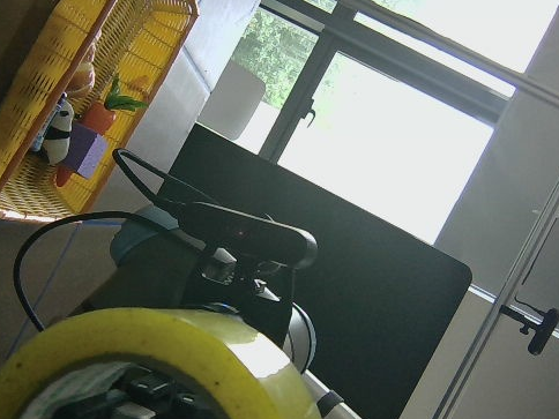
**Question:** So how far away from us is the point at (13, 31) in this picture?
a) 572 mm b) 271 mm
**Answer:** a

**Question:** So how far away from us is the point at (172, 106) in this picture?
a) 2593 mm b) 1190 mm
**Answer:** b

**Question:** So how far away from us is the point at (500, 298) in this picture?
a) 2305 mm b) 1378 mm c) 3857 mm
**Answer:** b

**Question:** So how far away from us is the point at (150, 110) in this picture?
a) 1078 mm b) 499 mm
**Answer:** a

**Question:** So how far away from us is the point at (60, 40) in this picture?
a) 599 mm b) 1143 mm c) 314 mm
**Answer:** a

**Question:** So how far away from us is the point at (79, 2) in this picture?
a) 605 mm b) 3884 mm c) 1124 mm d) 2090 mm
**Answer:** a

